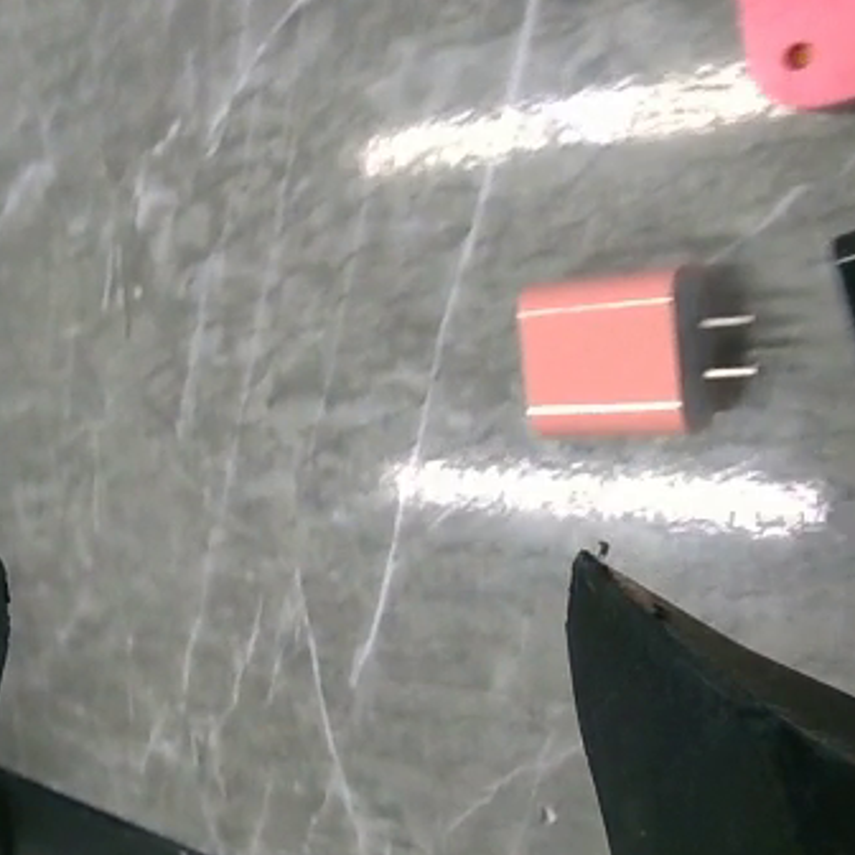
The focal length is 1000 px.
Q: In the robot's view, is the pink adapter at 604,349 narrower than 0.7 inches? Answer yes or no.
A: no
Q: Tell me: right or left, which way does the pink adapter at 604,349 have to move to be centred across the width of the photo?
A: left
